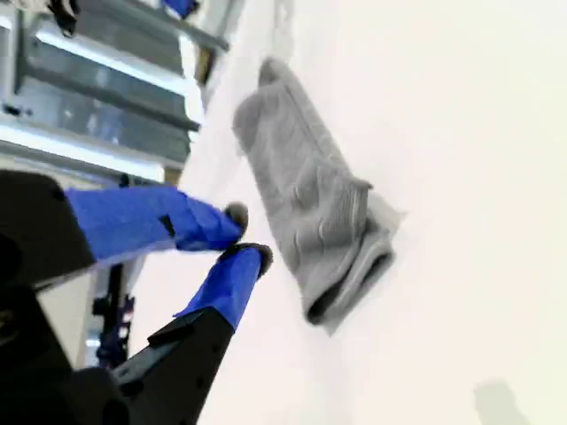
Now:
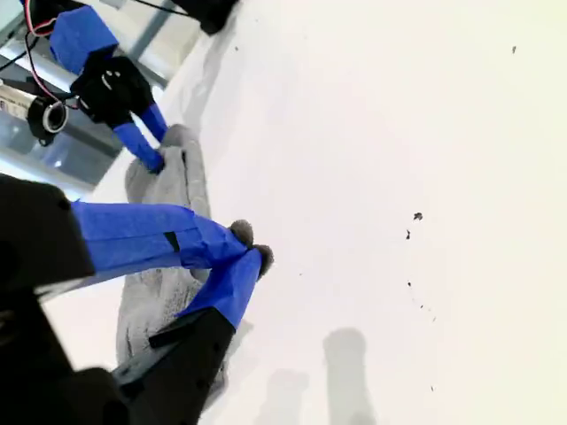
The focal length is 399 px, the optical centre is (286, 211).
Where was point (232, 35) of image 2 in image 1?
out of view
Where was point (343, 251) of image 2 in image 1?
[541, 164]
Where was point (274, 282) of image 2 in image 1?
[457, 205]
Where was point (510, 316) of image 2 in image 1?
out of view
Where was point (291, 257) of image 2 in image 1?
[471, 178]
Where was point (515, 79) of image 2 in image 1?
out of view
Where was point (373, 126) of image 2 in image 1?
[541, 31]
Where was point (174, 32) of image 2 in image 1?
out of view
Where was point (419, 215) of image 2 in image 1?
out of view
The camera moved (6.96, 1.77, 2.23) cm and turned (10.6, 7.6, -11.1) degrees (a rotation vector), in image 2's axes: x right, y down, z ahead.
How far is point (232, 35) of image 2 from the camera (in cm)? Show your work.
In image 1: out of view, so can't triangulate
Depth ≈ 57.7 cm
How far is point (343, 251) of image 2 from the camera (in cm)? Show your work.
In image 1: (541, 164)
Lens distortion: small
With the camera's turn undone = (541, 164) rotated by (-10.6, -7.6, 11.1) degrees = (470, 280)
Disparity in x = 470 - 343 = 127 px
Pixels from centre = 470 - 286 = 184 px
Depth = (focal length * move right - pixels from centre * move ahead) / disparity = (399 * 6.96 - 184 * 2.23) / 127 = (2777.04 - 410.32) / 127 = 2366.72 / 127 = 18.6 cm
